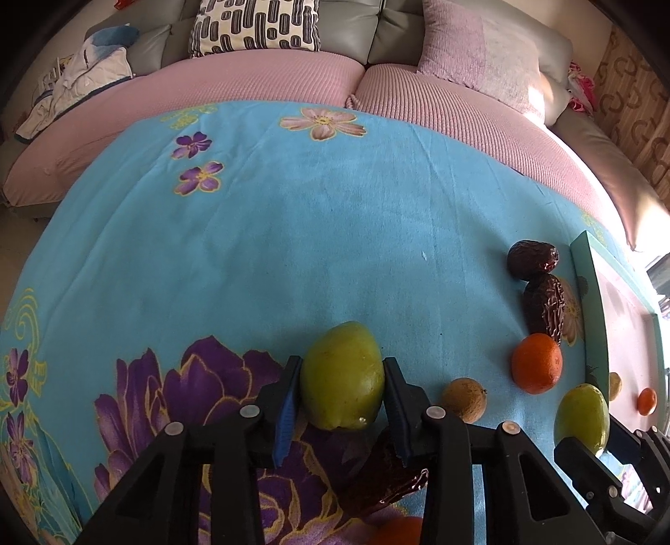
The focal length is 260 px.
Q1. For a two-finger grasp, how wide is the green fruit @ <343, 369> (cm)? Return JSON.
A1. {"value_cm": 3}

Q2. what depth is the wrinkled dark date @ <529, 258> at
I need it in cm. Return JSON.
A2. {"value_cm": 15}

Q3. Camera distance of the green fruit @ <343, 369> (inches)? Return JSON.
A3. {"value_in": 4}

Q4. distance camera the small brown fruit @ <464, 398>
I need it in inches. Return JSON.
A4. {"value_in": 4}

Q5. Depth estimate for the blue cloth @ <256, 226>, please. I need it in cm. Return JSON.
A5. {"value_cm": 15}

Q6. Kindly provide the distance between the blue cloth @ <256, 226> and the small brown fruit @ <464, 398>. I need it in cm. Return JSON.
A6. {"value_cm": 15}

